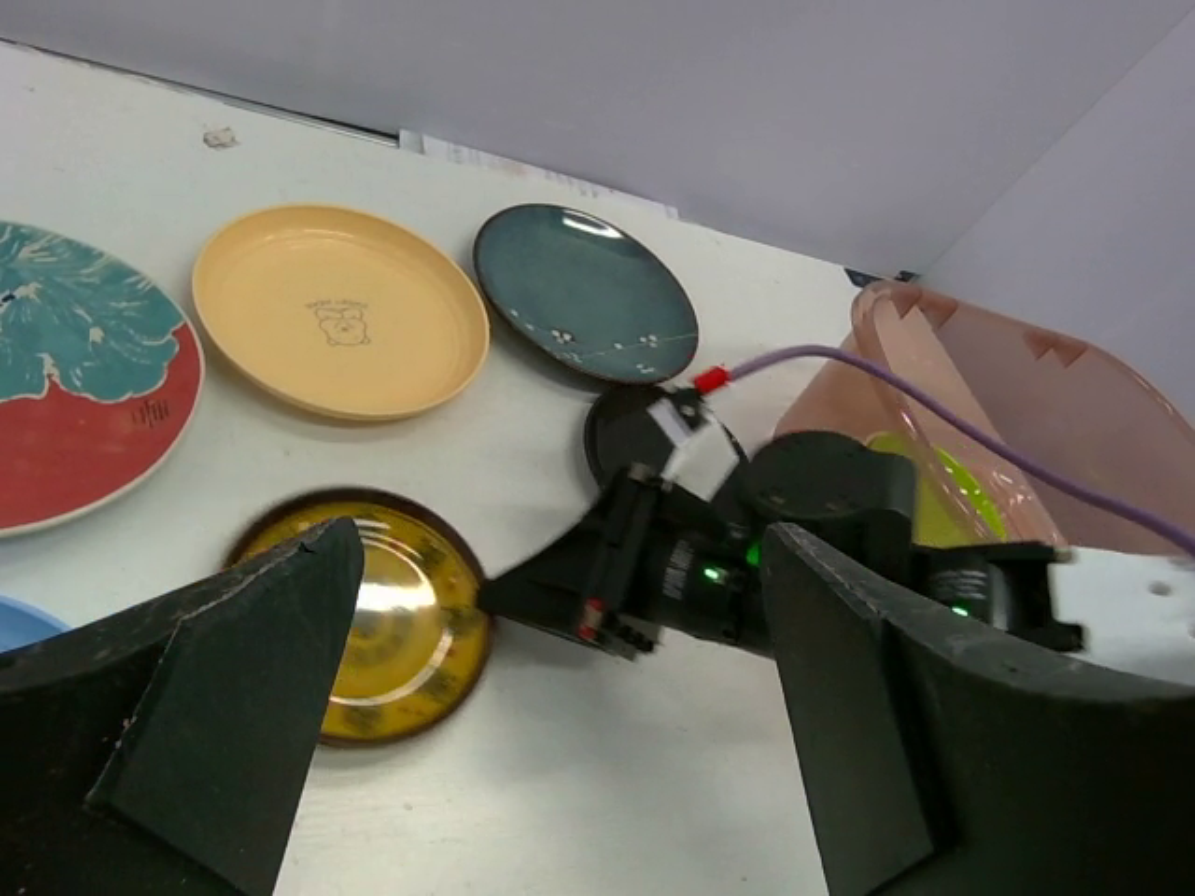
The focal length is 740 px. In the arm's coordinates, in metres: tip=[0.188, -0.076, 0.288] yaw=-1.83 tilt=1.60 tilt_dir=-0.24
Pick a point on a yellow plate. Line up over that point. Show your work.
Yellow plate: at (338, 308)
Going straight down, the gripper lands at: (315, 840)
Offset right in the image: about -0.069 m (measured in the arm's xy plane; from this camera angle, the point appears right of the landing spot)
Offset up in the image: about 0.339 m
Image right, in the arm's axes = (cos(yaw), sin(yaw)) = (cos(-1.83), sin(-1.83)) = (-0.256, -0.967)
Image up, in the arm's axes = (-sin(yaw), cos(yaw)) = (0.967, -0.256)
Move = offset right * image right + offset up * image up = -0.069 * (-0.256, -0.967) + 0.339 * (0.967, -0.256) = (0.345, -0.020) m
Target = tip + move = (0.188, -0.076) + (0.345, -0.020) = (0.533, -0.096) m
Length of the move = sqrt(0.345^2 + (-0.020)^2) = 0.346 m
Lined up before the move (within 0.02 m)? 0.346 >= 0.02, so no
